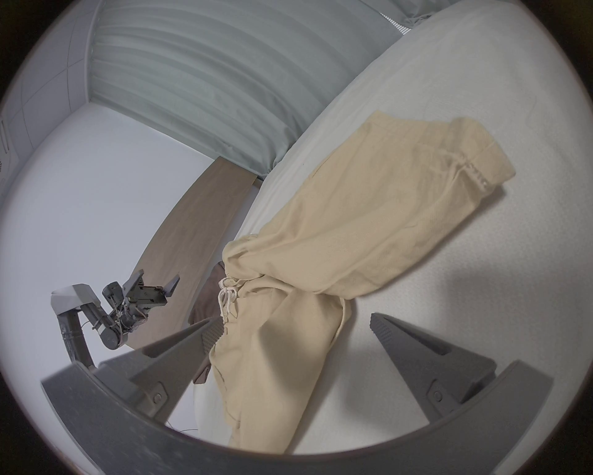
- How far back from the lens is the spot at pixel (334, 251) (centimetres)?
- Roughly 10.2 centimetres
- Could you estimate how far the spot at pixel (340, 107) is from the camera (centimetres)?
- Roughly 44.1 centimetres
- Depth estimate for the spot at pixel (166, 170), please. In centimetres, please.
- Roughly 100.1 centimetres
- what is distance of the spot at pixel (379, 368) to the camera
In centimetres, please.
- Roughly 6.3 centimetres
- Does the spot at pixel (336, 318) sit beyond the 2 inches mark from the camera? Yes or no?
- Yes
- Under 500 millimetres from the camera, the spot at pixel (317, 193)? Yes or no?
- Yes
